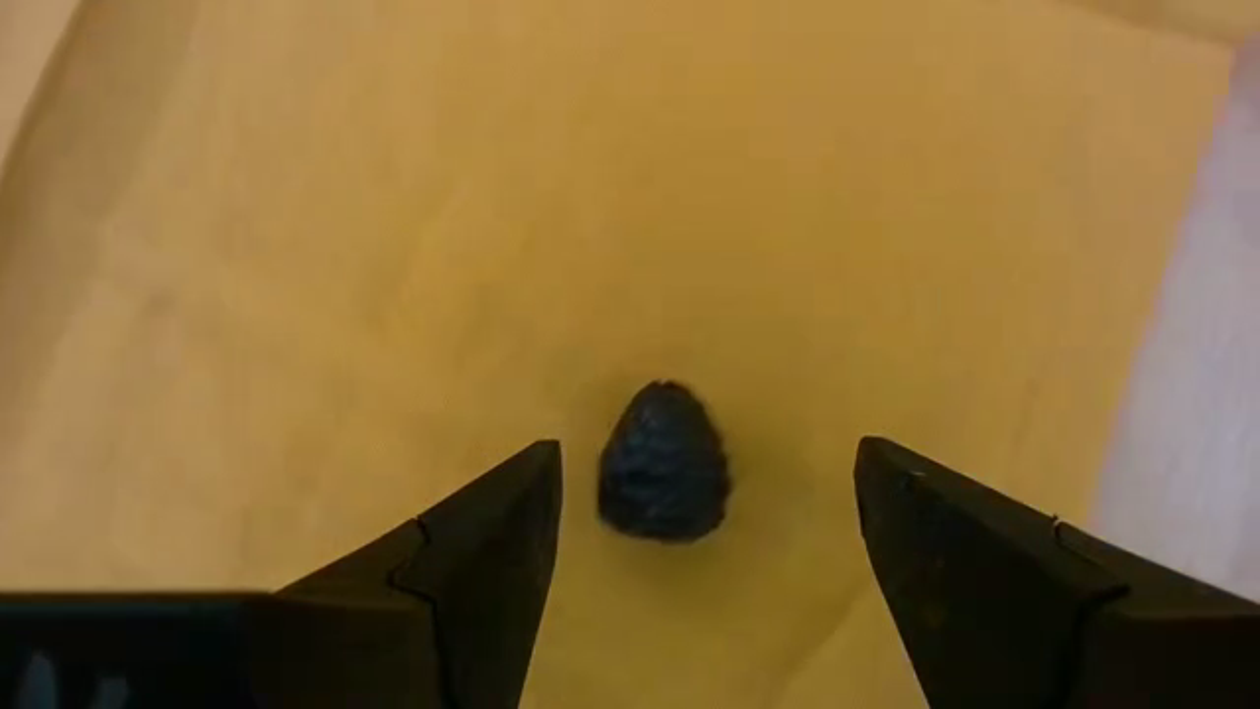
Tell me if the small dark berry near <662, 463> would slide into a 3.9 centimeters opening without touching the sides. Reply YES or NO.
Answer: YES
